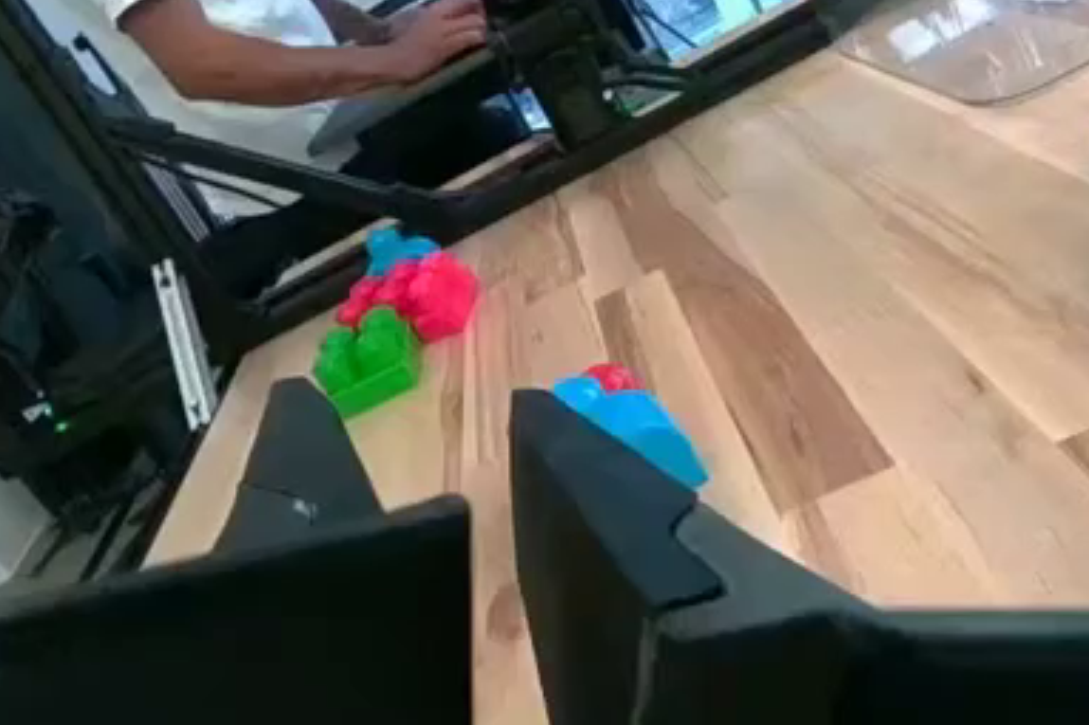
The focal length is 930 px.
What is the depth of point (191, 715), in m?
0.050
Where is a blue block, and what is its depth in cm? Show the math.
Pixel: (624, 407)
Endpoints: (575, 376), (701, 463)
Apparent size = √((701 - 575)² + (463 - 376)²) = 153 px
Physical size ≈ 5.8 cm
Distance = focal length × physical size / apparent size = 930 × 5.8 / 153 = 35.3 cm
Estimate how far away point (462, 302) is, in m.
0.629
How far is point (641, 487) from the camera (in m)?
0.084
